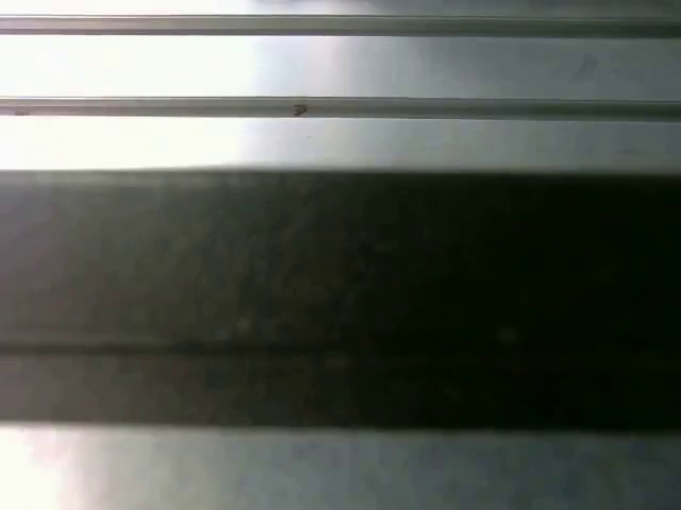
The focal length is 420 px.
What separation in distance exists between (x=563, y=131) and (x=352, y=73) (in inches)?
3.90

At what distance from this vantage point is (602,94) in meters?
0.190

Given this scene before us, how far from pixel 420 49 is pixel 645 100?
0.104m

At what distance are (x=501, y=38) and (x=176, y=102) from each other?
6.05 inches

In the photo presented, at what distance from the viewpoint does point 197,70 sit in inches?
7.71

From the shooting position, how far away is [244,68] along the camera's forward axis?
0.641 feet

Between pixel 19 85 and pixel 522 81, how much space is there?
9.21 inches

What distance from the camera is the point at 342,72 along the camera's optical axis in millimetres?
194

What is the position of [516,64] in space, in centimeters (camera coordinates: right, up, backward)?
(8.2, 9.0, -19.2)

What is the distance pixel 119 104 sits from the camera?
196 millimetres

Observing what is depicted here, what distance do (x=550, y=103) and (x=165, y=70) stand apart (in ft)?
0.586

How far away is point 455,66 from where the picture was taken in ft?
0.634

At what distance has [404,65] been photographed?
19.4 centimetres

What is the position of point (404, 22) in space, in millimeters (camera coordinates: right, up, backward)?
(31, 110, -195)

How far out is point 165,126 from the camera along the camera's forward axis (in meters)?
0.194

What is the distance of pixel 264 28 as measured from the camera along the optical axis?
0.196 m

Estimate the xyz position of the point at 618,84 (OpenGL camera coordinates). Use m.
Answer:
(0.128, 0.080, -0.190)

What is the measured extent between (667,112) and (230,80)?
0.200m
